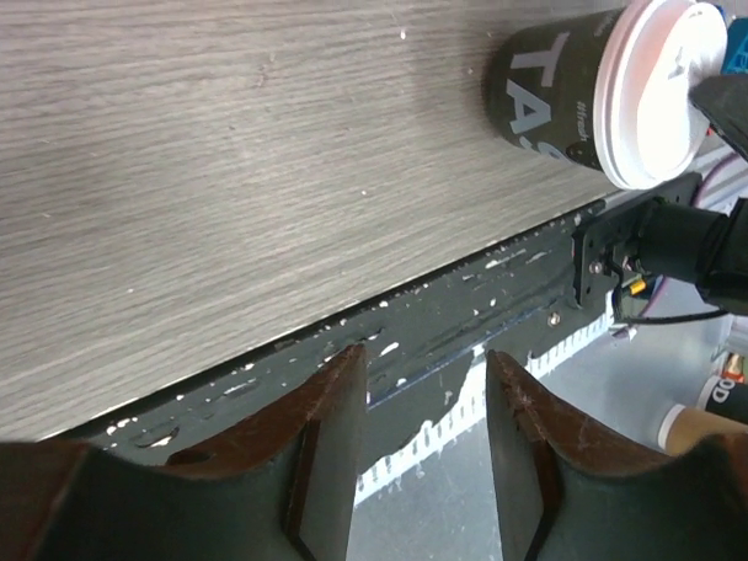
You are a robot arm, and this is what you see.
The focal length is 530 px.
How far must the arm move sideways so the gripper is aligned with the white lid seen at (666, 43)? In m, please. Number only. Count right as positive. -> 0.101
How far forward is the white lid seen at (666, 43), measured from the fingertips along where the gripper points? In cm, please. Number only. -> 14.4
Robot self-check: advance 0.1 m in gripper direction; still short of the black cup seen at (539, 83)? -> yes
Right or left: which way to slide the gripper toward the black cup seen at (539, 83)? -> right
